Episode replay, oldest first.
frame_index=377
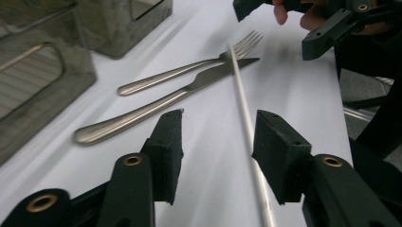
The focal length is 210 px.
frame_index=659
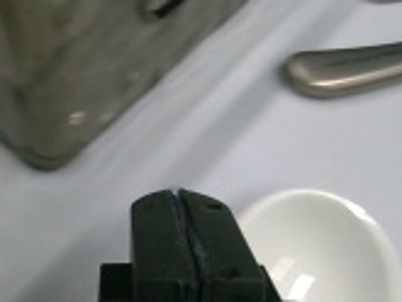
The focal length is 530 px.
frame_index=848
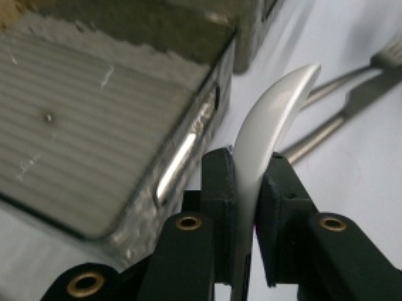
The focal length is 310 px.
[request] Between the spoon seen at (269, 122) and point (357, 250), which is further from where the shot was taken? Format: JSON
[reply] {"estimate": "spoon seen at (269, 122)"}
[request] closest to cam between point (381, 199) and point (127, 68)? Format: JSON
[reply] {"estimate": "point (381, 199)"}
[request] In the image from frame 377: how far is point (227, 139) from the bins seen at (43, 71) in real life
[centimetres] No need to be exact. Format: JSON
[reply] {"estimate_cm": 20}
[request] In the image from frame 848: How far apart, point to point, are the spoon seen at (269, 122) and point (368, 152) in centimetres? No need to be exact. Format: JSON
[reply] {"estimate_cm": 18}
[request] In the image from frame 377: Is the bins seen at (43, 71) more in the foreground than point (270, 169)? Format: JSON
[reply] {"estimate": false}
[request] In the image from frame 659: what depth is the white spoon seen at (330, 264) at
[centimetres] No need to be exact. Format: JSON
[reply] {"estimate_cm": 14}
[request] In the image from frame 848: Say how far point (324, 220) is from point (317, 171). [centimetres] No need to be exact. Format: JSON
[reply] {"estimate_cm": 17}
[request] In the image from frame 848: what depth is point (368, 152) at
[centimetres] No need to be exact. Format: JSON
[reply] {"estimate_cm": 23}
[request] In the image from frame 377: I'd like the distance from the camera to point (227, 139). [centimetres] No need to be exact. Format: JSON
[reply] {"estimate_cm": 19}
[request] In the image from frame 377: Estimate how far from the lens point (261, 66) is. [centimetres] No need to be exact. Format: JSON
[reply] {"estimate_cm": 27}
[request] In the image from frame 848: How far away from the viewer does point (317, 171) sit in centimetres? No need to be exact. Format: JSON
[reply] {"estimate_cm": 22}
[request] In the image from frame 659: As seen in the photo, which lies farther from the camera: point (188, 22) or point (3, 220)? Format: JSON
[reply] {"estimate": "point (188, 22)"}
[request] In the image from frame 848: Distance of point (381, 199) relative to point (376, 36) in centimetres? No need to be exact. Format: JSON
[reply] {"estimate_cm": 18}
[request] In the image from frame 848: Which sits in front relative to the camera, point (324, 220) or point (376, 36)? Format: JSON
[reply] {"estimate": "point (324, 220)"}
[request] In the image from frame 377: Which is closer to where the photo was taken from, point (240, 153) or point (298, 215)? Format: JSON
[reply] {"estimate": "point (298, 215)"}
